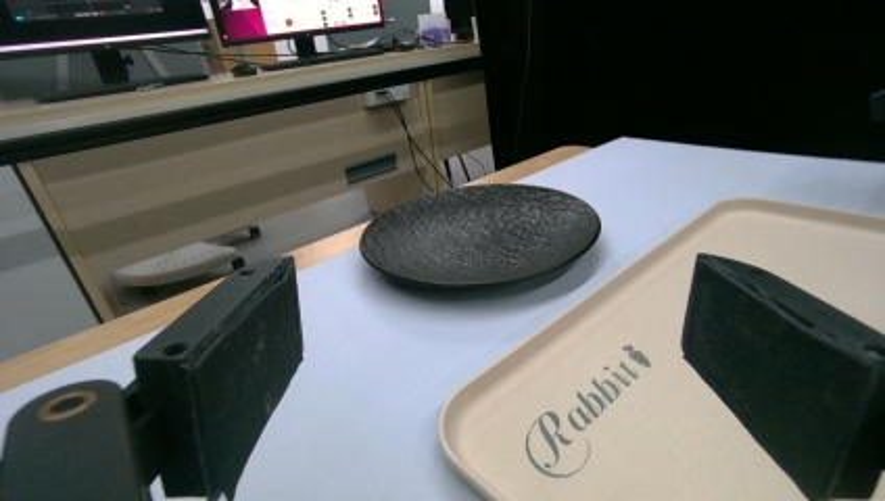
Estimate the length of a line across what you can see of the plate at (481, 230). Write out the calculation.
Physical span ≈ 20.4 cm
Edge pixels: (359, 246), (600, 224)
Span in pixels = sqrt((600 - 359)^2 + (246 - 224)^2) = 242 px
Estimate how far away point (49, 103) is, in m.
1.23
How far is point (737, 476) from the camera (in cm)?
18.9
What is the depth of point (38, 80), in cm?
160.1
